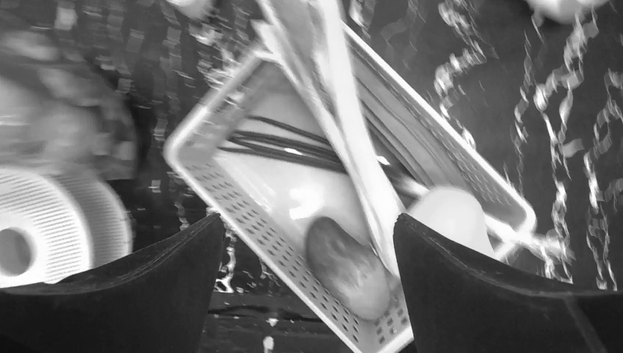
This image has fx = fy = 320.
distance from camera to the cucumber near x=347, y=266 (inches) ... 12.7
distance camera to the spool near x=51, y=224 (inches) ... 13.7
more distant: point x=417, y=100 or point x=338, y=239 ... point x=338, y=239
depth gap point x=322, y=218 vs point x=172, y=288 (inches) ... 9.9
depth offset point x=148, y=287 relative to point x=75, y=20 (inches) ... -12.5
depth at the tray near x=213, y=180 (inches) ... 13.6
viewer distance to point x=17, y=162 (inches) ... 11.7
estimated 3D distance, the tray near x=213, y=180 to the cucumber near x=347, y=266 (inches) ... 6.6
